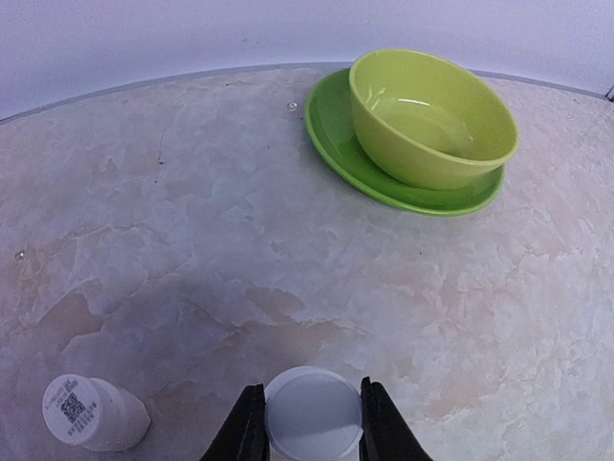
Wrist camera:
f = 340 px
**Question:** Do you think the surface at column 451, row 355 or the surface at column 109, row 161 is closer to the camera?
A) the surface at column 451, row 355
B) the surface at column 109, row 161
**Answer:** A)

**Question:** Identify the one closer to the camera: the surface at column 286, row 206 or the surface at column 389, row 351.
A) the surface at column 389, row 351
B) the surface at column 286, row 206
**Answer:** A)

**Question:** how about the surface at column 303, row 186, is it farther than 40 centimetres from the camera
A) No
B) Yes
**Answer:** A)

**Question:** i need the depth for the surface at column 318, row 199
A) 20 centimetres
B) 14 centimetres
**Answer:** A)

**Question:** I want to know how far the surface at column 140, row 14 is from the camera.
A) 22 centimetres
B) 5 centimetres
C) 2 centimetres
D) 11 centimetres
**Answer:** A)

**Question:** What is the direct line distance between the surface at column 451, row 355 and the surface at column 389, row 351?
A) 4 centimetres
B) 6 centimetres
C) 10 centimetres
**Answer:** A)

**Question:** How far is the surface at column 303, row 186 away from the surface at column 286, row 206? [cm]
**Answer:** 2 centimetres

